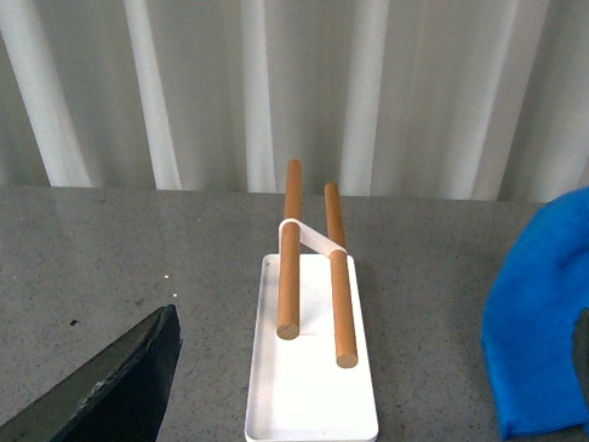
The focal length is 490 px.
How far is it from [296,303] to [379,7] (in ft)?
1.39

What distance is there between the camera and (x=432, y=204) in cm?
73.2

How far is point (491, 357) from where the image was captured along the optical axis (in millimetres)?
378

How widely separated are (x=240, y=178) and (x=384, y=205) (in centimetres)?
23.0

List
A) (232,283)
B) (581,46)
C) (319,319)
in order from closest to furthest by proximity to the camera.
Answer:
(319,319)
(232,283)
(581,46)

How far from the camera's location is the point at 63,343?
0.47 meters

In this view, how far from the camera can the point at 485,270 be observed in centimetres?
57.8

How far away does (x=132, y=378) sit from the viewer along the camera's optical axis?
81 millimetres

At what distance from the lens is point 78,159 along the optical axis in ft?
2.38

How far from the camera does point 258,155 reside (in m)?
0.72

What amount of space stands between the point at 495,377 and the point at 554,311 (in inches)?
2.81

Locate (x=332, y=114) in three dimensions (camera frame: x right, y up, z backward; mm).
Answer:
(56, 154, -699)

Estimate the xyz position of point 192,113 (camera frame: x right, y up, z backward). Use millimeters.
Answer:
(-142, 151, -689)

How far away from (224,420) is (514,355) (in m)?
0.24

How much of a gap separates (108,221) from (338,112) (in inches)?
13.92

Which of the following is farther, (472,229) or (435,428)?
(472,229)

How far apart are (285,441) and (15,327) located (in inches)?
11.85

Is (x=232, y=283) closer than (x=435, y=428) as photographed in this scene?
No

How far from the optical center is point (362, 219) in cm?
68.7

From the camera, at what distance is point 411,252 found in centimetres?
61.2

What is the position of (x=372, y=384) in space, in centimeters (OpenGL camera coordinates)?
(7.0, -14.6, -42.5)

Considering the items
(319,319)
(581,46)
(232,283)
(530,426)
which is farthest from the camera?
(581,46)

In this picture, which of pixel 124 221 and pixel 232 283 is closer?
pixel 232 283
